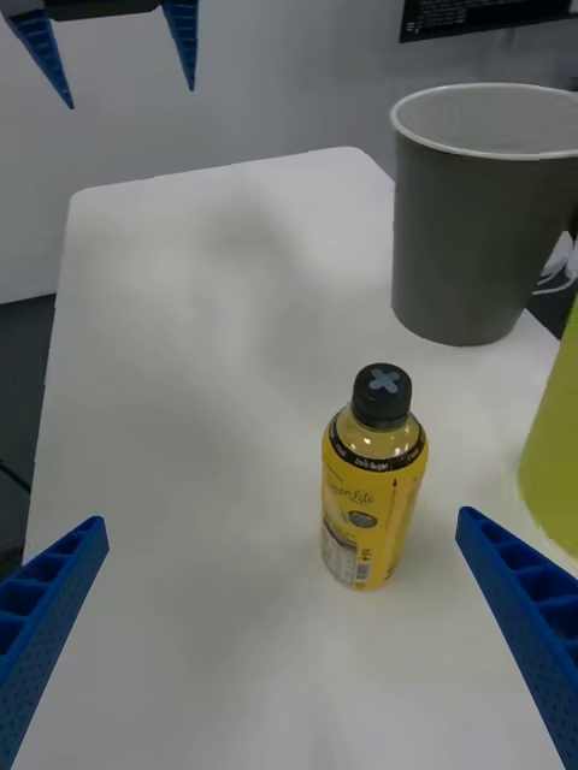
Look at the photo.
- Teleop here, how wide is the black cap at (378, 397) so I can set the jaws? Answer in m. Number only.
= 0.030
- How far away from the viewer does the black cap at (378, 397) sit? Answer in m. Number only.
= 0.241
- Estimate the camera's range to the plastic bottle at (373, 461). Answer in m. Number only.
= 0.261
